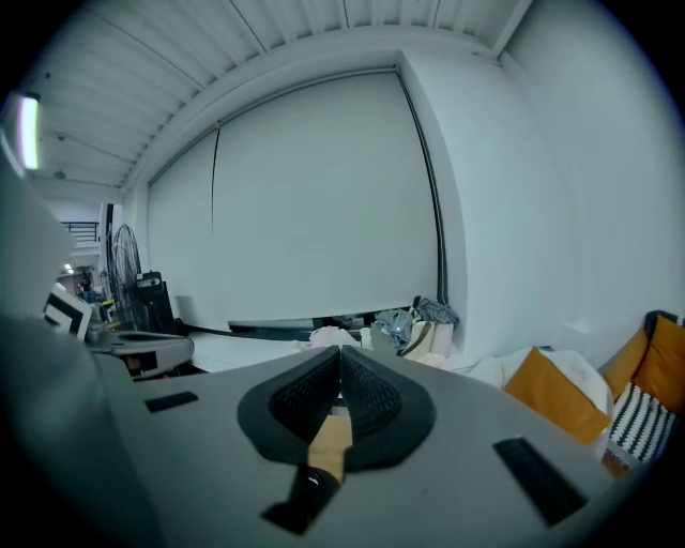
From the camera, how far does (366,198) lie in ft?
2.849

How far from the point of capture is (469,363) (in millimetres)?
676

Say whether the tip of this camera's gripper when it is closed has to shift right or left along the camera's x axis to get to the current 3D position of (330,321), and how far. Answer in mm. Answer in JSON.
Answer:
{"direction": "left", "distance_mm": 94}

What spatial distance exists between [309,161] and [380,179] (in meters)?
0.448

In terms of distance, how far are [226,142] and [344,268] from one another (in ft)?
4.550

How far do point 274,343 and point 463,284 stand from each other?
1.268m

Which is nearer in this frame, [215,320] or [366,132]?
[366,132]

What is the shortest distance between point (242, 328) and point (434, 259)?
1.635m

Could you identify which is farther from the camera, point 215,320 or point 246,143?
point 215,320

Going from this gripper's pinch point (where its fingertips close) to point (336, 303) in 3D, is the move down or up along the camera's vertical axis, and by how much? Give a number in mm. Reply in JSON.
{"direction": "down", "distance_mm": 123}

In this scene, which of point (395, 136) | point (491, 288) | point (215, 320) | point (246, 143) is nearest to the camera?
point (491, 288)

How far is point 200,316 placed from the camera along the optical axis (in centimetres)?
110.9

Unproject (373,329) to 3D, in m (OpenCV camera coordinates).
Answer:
(0.153, 0.295, 0.834)

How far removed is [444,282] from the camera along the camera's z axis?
879mm

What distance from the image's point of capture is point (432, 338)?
73.2cm

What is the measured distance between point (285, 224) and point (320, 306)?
0.550m

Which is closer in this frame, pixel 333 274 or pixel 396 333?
pixel 396 333

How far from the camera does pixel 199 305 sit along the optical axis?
3.587 feet

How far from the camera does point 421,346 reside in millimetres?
729

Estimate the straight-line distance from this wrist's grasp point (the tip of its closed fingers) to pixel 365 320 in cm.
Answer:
108.0

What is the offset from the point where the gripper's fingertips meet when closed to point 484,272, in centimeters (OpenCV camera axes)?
(66.7, -6.2, 51.7)

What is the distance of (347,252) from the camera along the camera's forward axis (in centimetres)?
91.6

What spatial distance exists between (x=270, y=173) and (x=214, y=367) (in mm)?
1537

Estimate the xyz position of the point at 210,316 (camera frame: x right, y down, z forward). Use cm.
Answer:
(-110.8, 34.8, 108.8)

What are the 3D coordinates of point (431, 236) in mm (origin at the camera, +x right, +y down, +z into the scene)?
(511, -224, 865)

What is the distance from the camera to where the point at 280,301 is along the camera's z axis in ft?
3.249

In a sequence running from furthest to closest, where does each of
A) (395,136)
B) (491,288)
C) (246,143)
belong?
(246,143)
(395,136)
(491,288)
